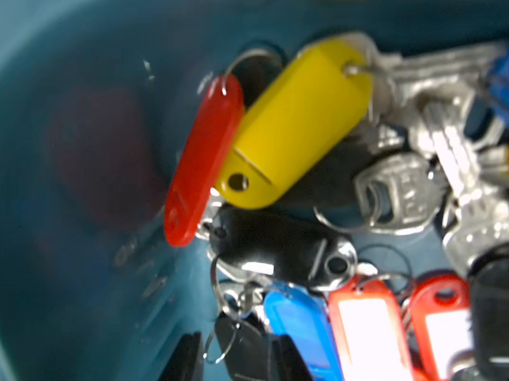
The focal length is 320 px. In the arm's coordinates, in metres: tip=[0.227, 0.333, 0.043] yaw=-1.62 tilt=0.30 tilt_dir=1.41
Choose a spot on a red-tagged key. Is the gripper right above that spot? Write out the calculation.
Red-tagged key: at (222, 109)
Where the gripper would land: (264, 294)
Offset right in the picture ≈ -0.008 m
Offset up in the picture ≈ 0.066 m
Picture right, in the arm's axes = (cos(yaw), sin(yaw)) = (cos(-1.62), sin(-1.62)) = (-0.049, -0.999)
Picture up, in the arm's axes = (-sin(yaw), cos(yaw)) = (0.999, -0.049)
Move = offset right × picture right + offset up × picture up = -0.008 × (-0.049, -0.999) + 0.066 × (0.999, -0.049) = (0.066, 0.005) m
New position = tip + move = (0.227, 0.333) + (0.066, 0.005) = (0.293, 0.338) m
Distance to move = √(0.066² + 0.005²) = 0.066 m
Lined up (within 0.02 m)? 0.066 ≥ 0.02, so no
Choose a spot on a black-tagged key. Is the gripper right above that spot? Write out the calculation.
Black-tagged key: at (266, 243)
Where the gripper would land: (264, 294)
Offset right in the picture ≈ 0.001 m
Offset up in the picture ≈ 0.023 m
Picture right, in the arm's axes = (cos(yaw), sin(yaw)) = (cos(-1.62), sin(-1.62)) = (-0.049, -0.999)
Picture up, in the arm's axes = (-sin(yaw), cos(yaw)) = (0.999, -0.049)
Move = offset right × picture right + offset up × picture up = 0.001 × (-0.049, -0.999) + 0.023 × (0.999, -0.049) = (0.023, -0.002) m
New position = tip + move = (0.227, 0.333) + (0.023, -0.002) = (0.250, 0.331) m
Distance to move = √(0.023² + (-0.002)²) = 0.023 m
Lined up (within 0.02 m)? 0.023 ≥ 0.02, so no
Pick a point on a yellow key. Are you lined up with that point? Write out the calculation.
Yellow key: at (313, 104)
Where the gripper would land: (264, 294)
Offset right in the picture ≈ 0.013 m
Offset up in the picture ≈ 0.069 m
Picture right, in the arm's axes = (cos(yaw), sin(yaw)) = (cos(-1.62), sin(-1.62)) = (-0.049, -0.999)
Picture up, in the arm's axes = (-sin(yaw), cos(yaw)) = (0.999, -0.049)
Move = offset right × picture right + offset up × picture up = 0.013 × (-0.049, -0.999) + 0.069 × (0.999, -0.049) = (0.068, -0.016) m
New position = tip + move = (0.227, 0.333) + (0.068, -0.016) = (0.295, 0.317) m
Distance to move = √(0.068² + (-0.016)²) = 0.070 m
Lined up (within 0.02 m)? 0.070 ≥ 0.02, so no
